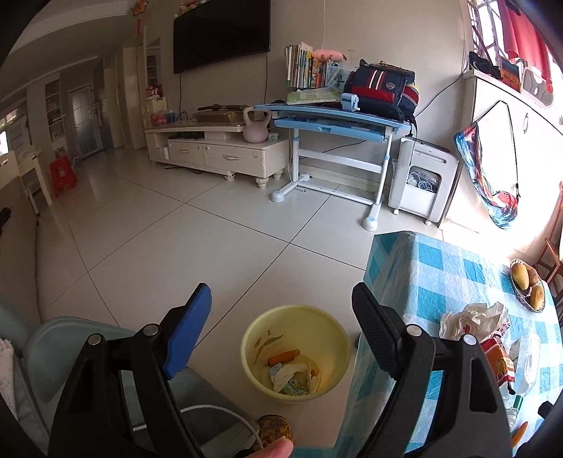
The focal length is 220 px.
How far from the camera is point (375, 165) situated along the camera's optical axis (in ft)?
3.781

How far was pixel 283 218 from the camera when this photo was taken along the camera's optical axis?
1.196 meters

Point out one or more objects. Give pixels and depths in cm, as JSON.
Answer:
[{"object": "yellow bin", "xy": [297, 352], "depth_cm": 56.7}]

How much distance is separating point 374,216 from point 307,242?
1.443 feet

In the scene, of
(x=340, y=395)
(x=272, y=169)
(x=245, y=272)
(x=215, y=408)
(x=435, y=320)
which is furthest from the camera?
(x=272, y=169)

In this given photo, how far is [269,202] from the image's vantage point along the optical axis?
1340mm

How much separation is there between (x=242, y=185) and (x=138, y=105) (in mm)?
2948

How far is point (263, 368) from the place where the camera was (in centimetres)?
51.6

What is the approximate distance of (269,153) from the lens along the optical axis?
1.331m

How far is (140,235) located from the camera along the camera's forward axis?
107.3 cm

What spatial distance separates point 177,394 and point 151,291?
0.581 meters

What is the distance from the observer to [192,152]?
5.347ft

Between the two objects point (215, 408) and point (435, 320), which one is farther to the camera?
point (215, 408)

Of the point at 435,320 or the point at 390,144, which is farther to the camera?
the point at 390,144

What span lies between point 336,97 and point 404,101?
346 millimetres

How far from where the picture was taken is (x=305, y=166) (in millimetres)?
1641

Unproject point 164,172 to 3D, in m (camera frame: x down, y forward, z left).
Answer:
(-0.539, 1.843, 1.123)

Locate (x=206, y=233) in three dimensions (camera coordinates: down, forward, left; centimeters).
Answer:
(2.7, 109.1, 38.7)
